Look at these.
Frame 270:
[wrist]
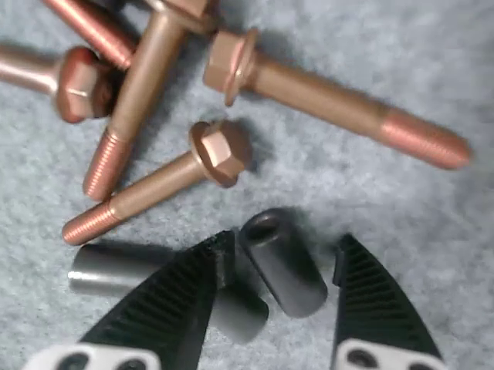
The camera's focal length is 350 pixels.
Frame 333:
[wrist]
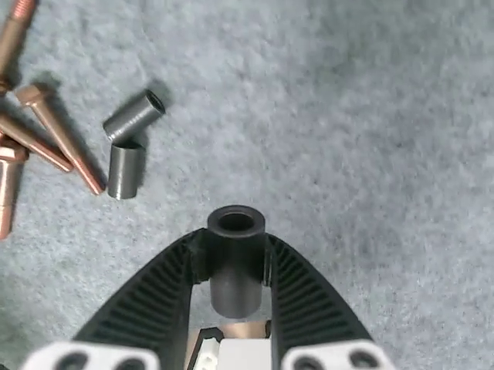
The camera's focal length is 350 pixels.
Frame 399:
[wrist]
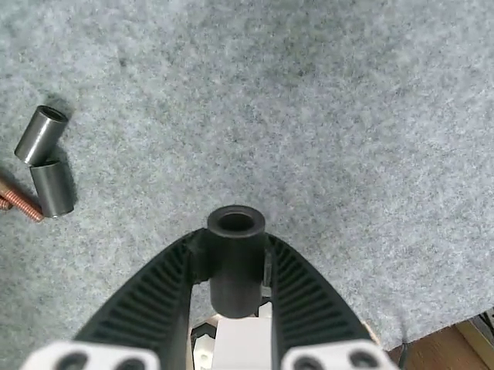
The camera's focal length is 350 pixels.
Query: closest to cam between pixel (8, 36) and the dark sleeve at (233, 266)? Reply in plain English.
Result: The dark sleeve at (233, 266) sits closer.
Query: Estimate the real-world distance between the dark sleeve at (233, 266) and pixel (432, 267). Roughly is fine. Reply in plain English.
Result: I get 19 cm.
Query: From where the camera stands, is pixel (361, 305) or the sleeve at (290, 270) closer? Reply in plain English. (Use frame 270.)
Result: Pixel (361, 305) sits closer.
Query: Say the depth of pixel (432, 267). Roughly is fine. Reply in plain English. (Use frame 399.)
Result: Close to 25 cm.
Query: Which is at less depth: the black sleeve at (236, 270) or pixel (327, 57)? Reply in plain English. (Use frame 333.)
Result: Going with the black sleeve at (236, 270).
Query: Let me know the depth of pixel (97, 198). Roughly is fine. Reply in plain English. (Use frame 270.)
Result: Close to 11 cm.
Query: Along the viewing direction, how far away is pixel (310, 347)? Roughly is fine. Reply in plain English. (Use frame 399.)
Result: 8 cm, roughly.
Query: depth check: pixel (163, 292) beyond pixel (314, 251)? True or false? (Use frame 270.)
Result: False.
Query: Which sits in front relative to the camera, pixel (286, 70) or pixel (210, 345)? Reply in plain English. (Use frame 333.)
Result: It's pixel (286, 70).
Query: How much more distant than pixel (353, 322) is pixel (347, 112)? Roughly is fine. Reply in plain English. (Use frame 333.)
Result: Around 13 cm deeper.
